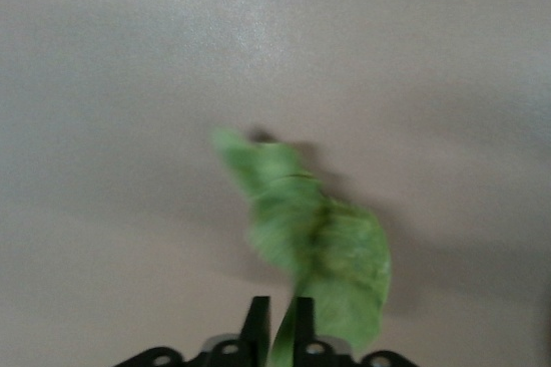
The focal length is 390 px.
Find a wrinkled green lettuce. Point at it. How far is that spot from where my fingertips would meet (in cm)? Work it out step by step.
Where the fingertips would meet: at (281, 331), depth ≈ 16.4 cm
Wrinkled green lettuce: at (318, 242), depth ≈ 22.5 cm
Ahead = object depth - fingertip depth = 22.5 - 16.4 = 6.1 cm
Right of the fingertips ≈ 1.7 cm
Down from the fingertips ≈ -2.9 cm
Distance = √(ahead² + right² + down²) = √(6.1² + 1.7² + (-2.9)²) = 7.0 cm
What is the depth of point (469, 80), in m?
0.218
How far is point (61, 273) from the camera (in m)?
0.312
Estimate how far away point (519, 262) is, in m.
0.240
